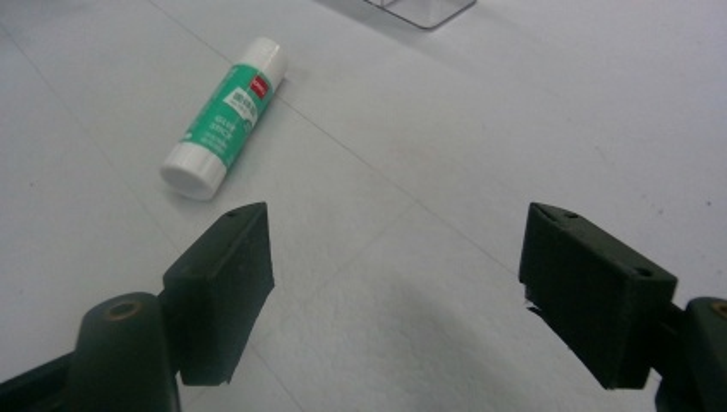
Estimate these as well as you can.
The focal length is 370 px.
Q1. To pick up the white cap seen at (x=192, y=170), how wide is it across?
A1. Looks like 2.4 centimetres.

